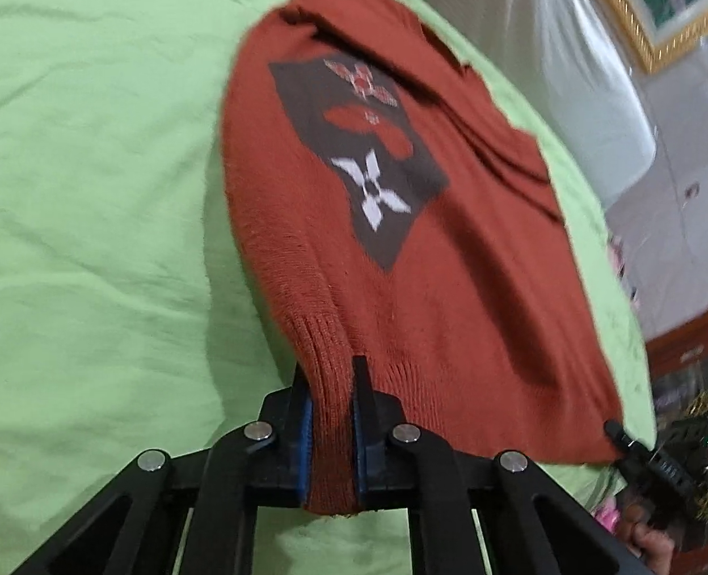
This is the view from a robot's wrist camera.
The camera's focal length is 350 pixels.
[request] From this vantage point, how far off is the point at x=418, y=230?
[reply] 228 millimeters from the camera.
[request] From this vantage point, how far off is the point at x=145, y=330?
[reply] 105 millimeters from the camera.
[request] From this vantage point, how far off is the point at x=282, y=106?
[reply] 184 millimeters from the camera.
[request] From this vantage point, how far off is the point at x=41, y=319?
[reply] 80 millimeters from the camera.
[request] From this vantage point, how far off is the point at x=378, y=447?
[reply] 77 millimeters from the camera.
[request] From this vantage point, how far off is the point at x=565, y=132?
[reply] 720 millimeters from the camera.
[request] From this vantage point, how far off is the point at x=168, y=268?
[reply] It's about 118 millimeters away.
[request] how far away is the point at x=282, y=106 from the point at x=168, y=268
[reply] About 124 millimeters.
